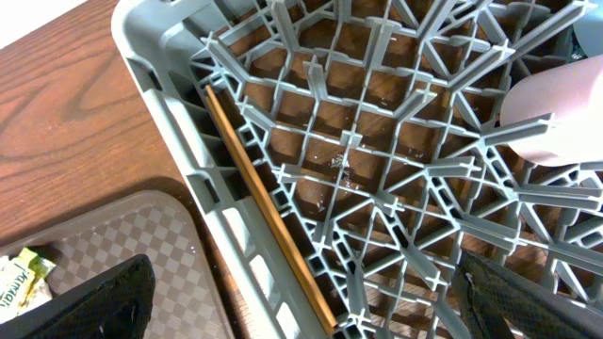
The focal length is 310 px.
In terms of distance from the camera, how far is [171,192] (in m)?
0.310

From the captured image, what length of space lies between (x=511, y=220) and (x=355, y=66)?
0.189m

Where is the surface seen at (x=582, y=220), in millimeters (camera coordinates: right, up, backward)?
(238, -44, -254)

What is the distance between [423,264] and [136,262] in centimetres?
20.1

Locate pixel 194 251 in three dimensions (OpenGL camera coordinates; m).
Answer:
(-0.103, -0.083, -0.302)

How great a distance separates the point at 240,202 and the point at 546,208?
259mm

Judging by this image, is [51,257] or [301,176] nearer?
[301,176]

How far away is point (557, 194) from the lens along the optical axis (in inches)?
8.65

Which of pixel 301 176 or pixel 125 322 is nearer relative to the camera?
pixel 125 322

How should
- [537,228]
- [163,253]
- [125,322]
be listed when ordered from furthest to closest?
[163,253], [537,228], [125,322]

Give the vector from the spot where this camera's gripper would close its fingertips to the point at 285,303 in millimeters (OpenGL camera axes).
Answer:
(-9, -64, -128)

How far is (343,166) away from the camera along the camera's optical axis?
273 millimetres

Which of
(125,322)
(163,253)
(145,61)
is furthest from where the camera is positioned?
(163,253)

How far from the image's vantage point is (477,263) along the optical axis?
83 mm

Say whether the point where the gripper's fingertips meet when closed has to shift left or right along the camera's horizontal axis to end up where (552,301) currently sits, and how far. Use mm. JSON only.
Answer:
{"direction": "right", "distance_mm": 53}

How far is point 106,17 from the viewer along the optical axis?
32.6 cm

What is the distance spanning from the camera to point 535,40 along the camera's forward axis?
22.3cm

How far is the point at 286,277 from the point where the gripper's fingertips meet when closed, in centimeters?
16.4

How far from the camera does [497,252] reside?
0.863ft

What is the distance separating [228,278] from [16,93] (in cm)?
31.4

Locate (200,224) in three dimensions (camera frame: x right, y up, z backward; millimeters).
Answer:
(-98, -56, -304)

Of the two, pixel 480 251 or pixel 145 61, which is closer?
pixel 145 61

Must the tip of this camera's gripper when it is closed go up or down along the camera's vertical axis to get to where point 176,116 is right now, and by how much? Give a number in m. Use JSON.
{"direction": "up", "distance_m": 0.073}

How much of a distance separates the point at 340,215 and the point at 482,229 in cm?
11.3

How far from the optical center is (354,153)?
28.5 centimetres

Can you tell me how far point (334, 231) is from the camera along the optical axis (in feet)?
0.904

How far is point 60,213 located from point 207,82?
21.5 centimetres
